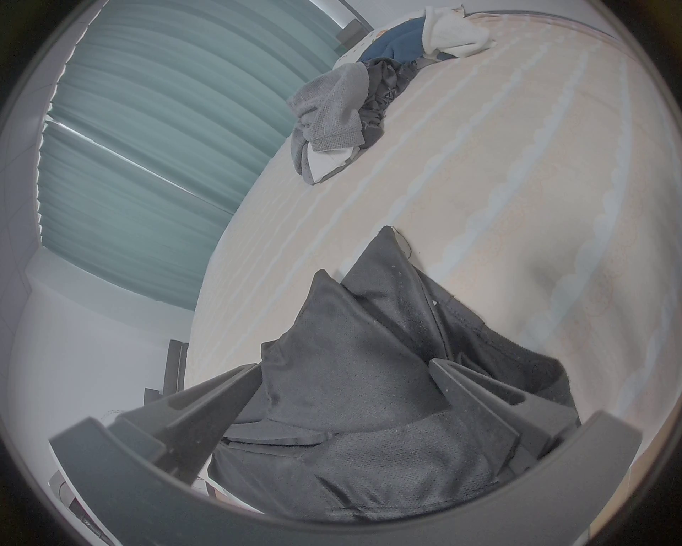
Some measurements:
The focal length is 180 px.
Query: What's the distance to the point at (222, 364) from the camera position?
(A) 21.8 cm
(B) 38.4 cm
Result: B
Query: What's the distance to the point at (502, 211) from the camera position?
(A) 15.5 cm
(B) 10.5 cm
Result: B
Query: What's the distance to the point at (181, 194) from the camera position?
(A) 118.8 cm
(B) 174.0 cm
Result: A
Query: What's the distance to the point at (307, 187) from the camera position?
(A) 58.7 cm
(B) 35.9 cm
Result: B
